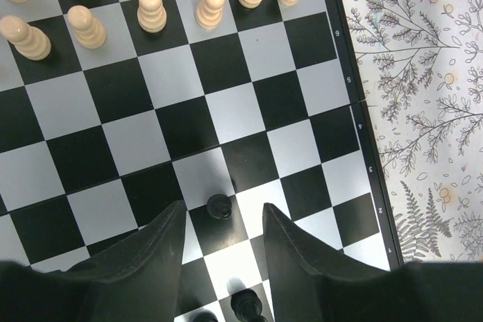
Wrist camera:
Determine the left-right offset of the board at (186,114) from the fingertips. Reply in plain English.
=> About 2.5 centimetres to the left, I think.
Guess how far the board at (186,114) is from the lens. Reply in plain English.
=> Approximately 18.2 centimetres.
